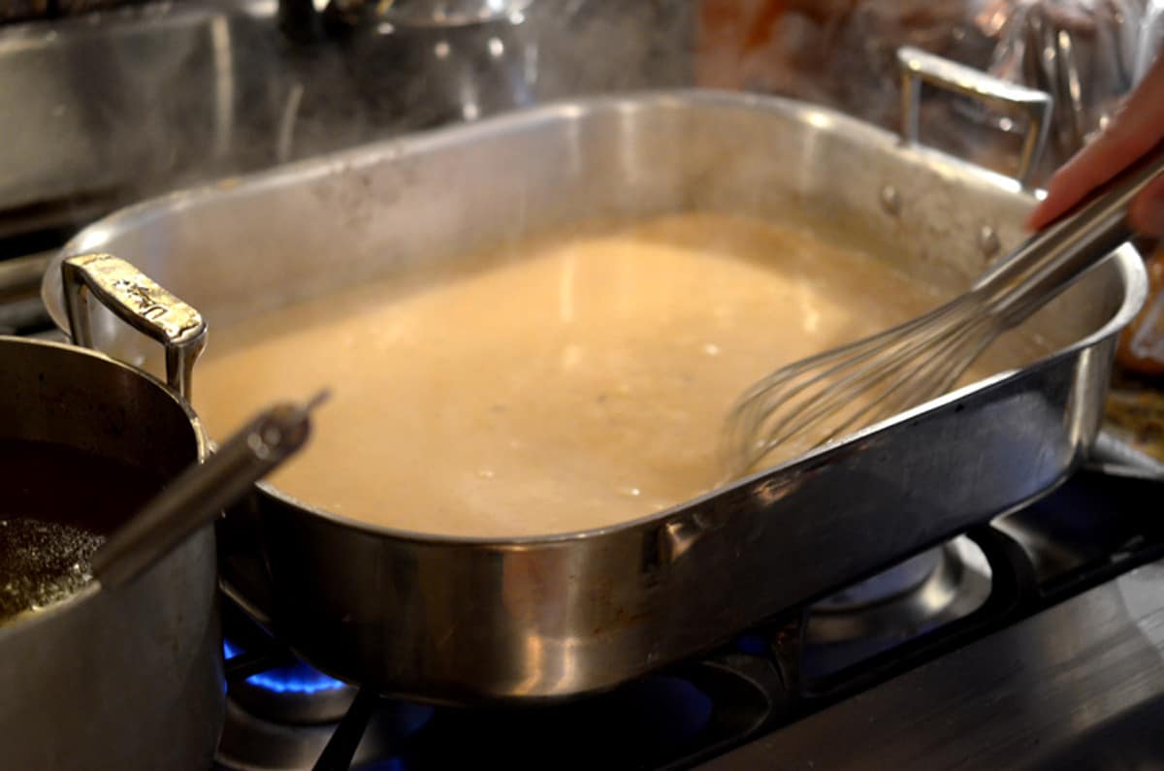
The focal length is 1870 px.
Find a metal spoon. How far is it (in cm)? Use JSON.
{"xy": [204, 492], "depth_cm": 53.6}
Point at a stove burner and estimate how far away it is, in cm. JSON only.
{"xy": [894, 607], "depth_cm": 80.6}
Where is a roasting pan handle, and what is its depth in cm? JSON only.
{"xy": [979, 92], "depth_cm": 90.1}
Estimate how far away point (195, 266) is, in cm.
92.5
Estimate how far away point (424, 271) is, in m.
1.024
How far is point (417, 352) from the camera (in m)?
0.957
